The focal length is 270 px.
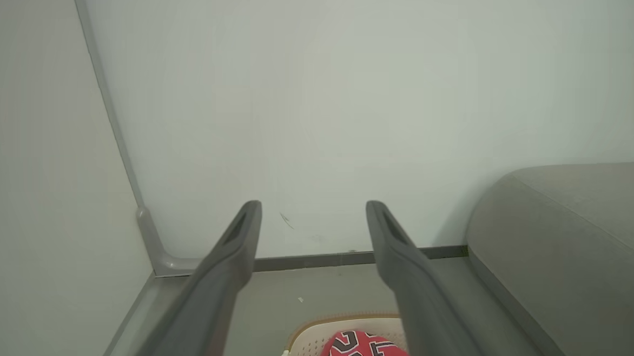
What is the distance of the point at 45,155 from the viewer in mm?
379

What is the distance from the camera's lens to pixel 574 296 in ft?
1.408

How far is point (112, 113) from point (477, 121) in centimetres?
79.2

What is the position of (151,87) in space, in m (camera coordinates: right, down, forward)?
(-0.331, -0.181, 0.528)

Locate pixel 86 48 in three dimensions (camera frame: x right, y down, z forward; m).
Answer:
(-0.408, -0.231, 0.456)

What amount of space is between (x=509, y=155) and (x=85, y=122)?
92.1 cm

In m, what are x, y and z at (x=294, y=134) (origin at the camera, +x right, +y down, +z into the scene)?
(-0.050, -0.097, 0.602)

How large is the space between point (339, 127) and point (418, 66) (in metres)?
0.209

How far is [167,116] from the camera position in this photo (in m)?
0.557

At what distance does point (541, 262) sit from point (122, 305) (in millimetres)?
830

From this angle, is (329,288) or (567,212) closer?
(567,212)

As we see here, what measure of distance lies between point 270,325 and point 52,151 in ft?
1.744

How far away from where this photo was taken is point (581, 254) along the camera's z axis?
0.425 meters

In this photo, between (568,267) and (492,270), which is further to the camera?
(492,270)

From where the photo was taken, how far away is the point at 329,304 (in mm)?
671

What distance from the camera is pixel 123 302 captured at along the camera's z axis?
54.7 centimetres

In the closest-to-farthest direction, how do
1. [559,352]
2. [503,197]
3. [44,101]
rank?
[44,101] → [559,352] → [503,197]

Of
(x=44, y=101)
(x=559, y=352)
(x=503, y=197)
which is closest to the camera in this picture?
(x=44, y=101)

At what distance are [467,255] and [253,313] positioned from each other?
25.38 inches

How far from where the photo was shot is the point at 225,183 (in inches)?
25.24

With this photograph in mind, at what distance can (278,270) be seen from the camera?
30.39 inches

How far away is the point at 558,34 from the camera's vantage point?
53.3cm

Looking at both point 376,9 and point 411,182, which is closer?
point 376,9
